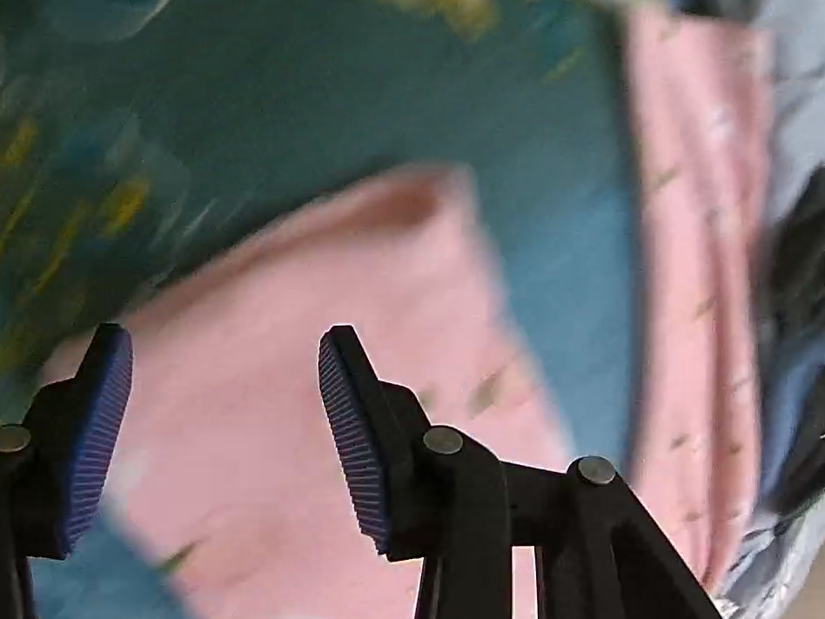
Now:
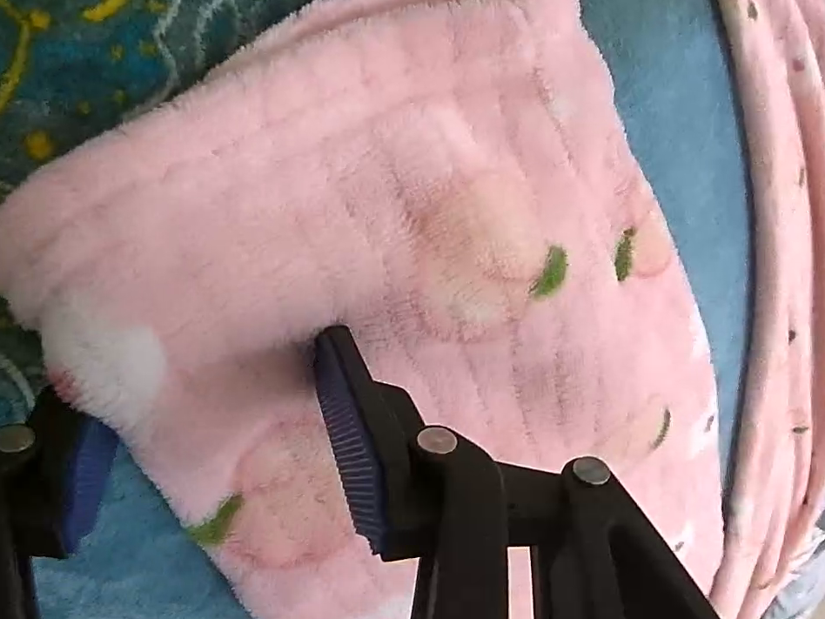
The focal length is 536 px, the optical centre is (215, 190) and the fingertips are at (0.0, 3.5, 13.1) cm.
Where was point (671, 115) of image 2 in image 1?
[563, 275]
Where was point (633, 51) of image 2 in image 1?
[533, 228]
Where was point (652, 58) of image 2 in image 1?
[551, 231]
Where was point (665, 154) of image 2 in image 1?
[551, 307]
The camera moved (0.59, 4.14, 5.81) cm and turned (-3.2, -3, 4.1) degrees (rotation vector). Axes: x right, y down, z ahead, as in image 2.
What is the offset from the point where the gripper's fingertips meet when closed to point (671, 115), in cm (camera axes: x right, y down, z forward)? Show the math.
Match in image 1: (563, 275)
Lens distortion: too large to triangulate
Depth by eye ~ 15.6 cm
Right of the camera ~ 18.4 cm
Down from the camera ~ -3.0 cm
Offset = (right, down, depth) - fingertips = (18.4, -3.0, 15.6) - (0.0, 3.5, 13.1) = (18.4, -6.5, 2.5) cm
Between the fingers? no
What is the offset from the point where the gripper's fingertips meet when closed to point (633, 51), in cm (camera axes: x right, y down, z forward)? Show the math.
Match in image 1: (533, 228)
Lens distortion: too large to triangulate
Depth by eye ~ 14.9 cm
Right of the camera ~ 15.5 cm
Down from the camera ~ -5.1 cm
Offset = (right, down, depth) - fingertips = (15.5, -5.1, 14.9) - (0.0, 3.5, 13.1) = (15.5, -8.6, 1.8) cm
Between the fingers? no
